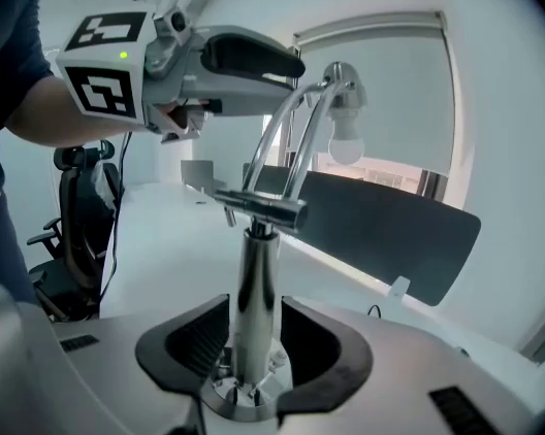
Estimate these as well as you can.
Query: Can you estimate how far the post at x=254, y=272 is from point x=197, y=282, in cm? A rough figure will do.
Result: Somewhere around 33 centimetres.
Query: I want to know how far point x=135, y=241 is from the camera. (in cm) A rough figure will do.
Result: I'd estimate 44 centimetres.
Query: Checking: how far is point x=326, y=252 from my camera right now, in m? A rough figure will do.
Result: It's about 0.49 metres away.
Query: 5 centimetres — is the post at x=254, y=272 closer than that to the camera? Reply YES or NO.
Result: NO
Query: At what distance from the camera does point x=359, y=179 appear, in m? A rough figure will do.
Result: I'd say 0.38 metres.
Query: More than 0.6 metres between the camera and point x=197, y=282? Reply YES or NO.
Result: NO
